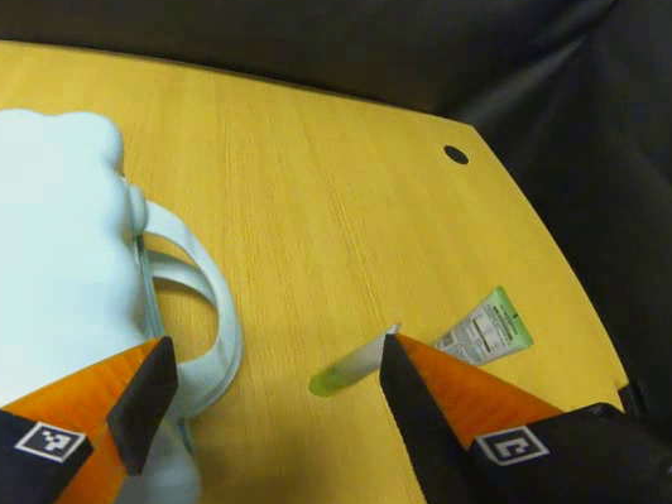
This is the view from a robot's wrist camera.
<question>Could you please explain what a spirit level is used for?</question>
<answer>A spirit level is used to check whether a surface is perfectly horizontal or vertical.</answer>
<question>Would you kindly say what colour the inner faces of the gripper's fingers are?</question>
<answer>They are orange.</answer>
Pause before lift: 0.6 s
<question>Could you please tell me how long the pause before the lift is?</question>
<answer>The pause before the lift is 0.6 s.</answer>
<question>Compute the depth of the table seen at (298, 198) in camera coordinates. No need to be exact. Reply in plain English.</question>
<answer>The z-distance from the camera to the table seen at (298, 198) is 48 centimetres.</answer>
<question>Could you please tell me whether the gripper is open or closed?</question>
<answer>It is open.</answer>
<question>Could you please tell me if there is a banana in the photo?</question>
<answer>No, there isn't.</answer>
